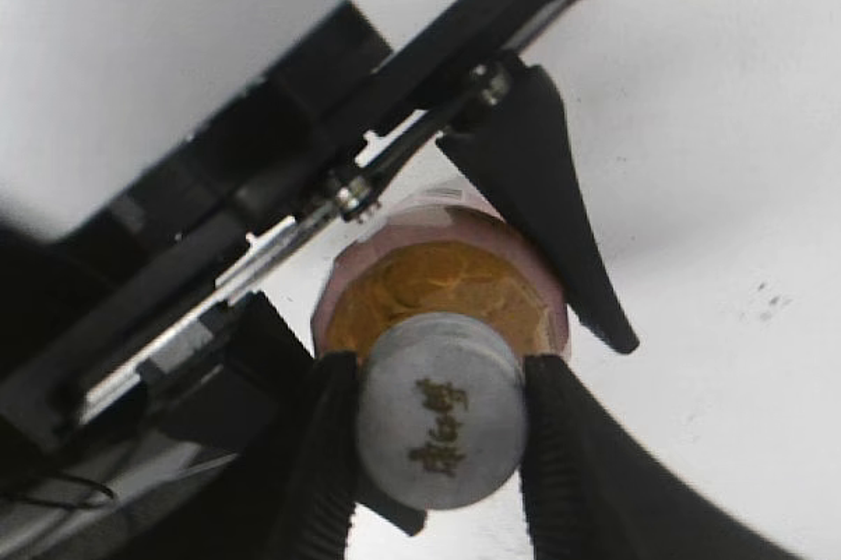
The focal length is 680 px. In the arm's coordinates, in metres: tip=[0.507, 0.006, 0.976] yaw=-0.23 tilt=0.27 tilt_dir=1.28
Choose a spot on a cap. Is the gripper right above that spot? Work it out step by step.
Cap: pixel (440, 429)
Going straight down, the gripper lands at: (443, 408)
Error right in the image ≈ -0.001 m
Error up in the image ≈ 0.003 m
Image right, in the arm's axes = (cos(yaw), sin(yaw)) = (cos(-0.23), sin(-0.23)) = (0.974, -0.228)
Image up, in the arm's axes = (-sin(yaw), cos(yaw)) = (0.228, 0.974)
Move = error right · image right + error up · image up = -0.001 · (0.974, -0.228) + 0.003 · (0.228, 0.974) = (0.000, 0.003) m
New position = tip + move = (0.507, 0.006) + (0.000, 0.003) = (0.507, 0.009) m
Distance to move = √(0.000² + 0.003²) = 0.003 m
Lined up (within 0.02 m)? 0.003 < 0.02, so yes
